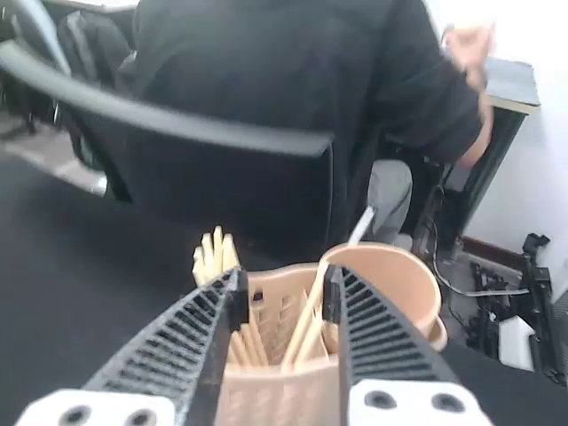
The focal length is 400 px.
Checking: how far is the point at (164, 45) from my camera right now?
Answer: I'd say 46.9 cm.
Between the point at (185, 217) and the point at (560, 121), what's closest to the camera?
Answer: The point at (185, 217) sits closer.
What depth would a depth sensor at the camera report for the point at (112, 305)?
Answer: 41.6 cm from the camera.
Guess how far the point at (172, 249) is from the lens.
Answer: It's 48.7 cm away.
